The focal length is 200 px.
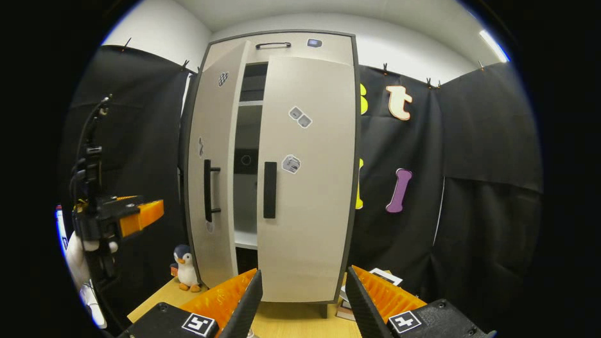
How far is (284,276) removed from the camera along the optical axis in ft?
1.54

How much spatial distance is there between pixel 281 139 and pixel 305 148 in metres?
0.07

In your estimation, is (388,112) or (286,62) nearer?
(286,62)

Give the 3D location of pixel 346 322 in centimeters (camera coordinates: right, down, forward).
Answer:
(17.1, 59.1, 45.3)

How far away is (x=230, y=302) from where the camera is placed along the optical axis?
8.3 cm

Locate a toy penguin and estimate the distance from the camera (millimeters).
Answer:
(185, 267), 587 millimeters

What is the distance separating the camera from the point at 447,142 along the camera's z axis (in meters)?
0.91

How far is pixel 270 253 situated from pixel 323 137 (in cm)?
36.5

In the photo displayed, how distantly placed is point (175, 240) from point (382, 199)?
110.9cm

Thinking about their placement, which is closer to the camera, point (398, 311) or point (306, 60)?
point (398, 311)

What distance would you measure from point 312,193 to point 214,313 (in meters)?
0.42

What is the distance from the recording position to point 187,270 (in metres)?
0.58

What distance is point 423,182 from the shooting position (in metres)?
0.95

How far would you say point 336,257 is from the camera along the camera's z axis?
0.49m

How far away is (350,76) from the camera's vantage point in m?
0.50

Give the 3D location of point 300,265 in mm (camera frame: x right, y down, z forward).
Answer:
(0, 297, 473)

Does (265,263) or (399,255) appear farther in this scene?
(399,255)

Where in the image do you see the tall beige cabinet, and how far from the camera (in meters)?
[307,228], 0.475 meters

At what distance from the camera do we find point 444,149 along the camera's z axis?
93.1 centimetres
